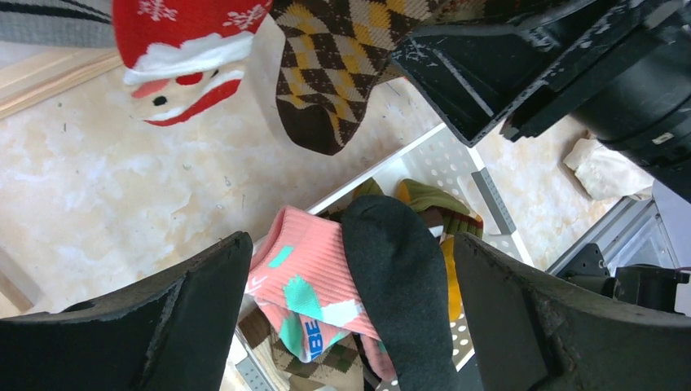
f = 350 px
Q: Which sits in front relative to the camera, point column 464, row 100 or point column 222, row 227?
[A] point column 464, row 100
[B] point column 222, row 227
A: [A] point column 464, row 100
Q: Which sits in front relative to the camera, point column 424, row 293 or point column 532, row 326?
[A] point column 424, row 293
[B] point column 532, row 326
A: [B] point column 532, row 326
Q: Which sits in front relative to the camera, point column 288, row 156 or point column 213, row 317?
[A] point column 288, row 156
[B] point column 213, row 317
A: [B] point column 213, row 317
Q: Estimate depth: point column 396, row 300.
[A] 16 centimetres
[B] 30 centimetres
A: [B] 30 centimetres
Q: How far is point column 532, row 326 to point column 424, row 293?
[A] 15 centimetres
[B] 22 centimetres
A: [B] 22 centimetres
